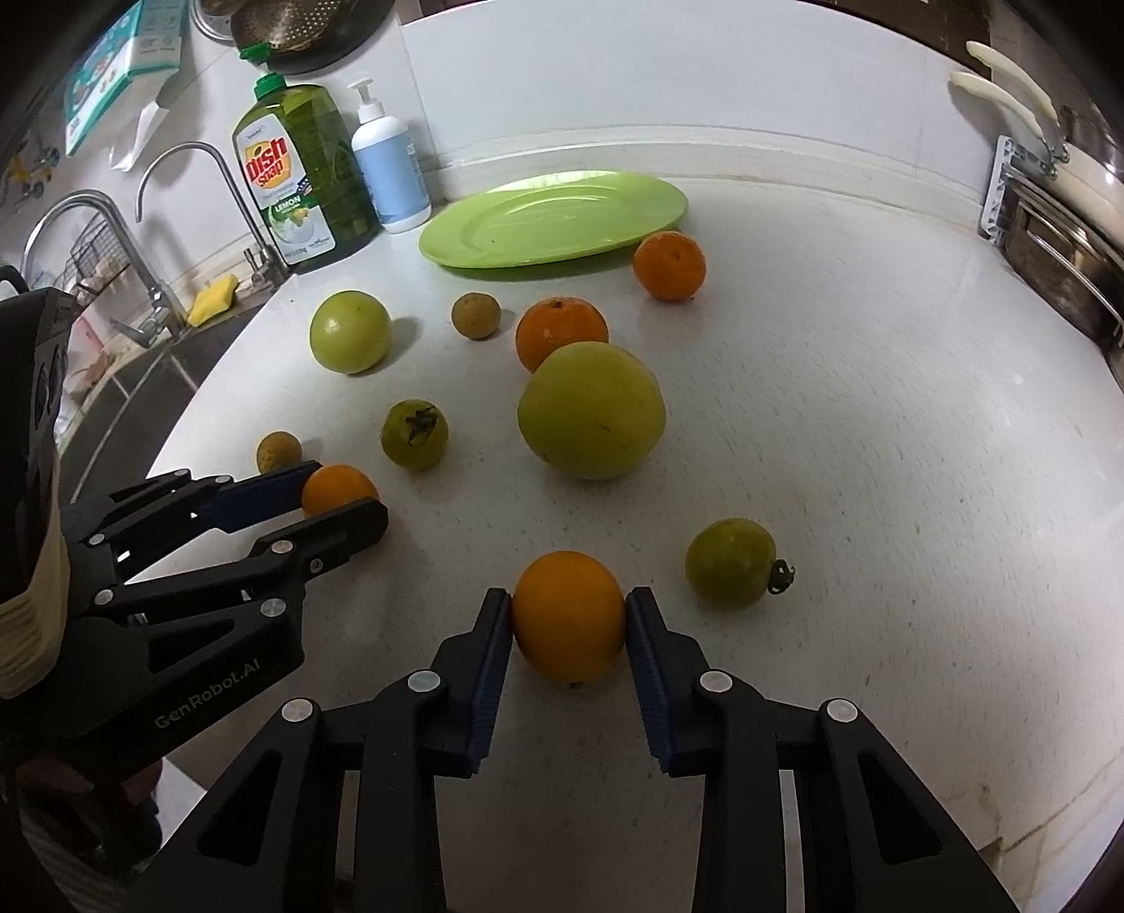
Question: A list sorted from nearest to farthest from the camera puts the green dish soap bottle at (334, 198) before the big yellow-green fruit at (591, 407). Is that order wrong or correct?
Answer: wrong

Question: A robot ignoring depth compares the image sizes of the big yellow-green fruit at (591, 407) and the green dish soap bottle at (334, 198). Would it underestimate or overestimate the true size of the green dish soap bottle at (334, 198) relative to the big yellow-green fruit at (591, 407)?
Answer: underestimate

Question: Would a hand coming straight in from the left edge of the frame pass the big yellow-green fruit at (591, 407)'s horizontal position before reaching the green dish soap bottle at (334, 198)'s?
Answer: no

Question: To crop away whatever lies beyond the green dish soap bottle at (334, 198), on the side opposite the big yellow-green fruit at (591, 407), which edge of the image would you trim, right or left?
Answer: left

